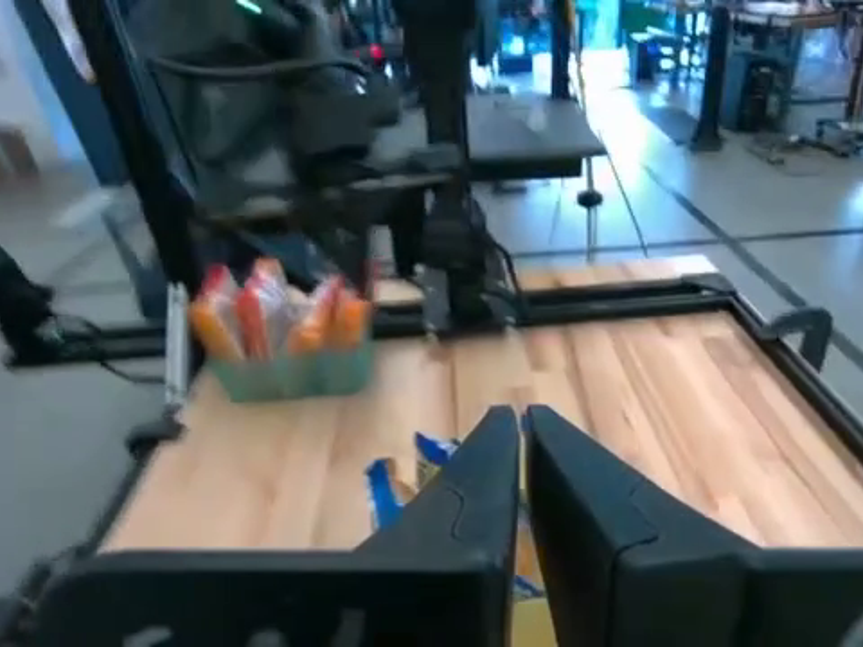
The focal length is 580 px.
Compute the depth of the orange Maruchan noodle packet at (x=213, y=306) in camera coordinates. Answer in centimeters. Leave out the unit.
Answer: 65.0
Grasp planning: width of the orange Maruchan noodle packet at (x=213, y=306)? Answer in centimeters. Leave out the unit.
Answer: 4.8
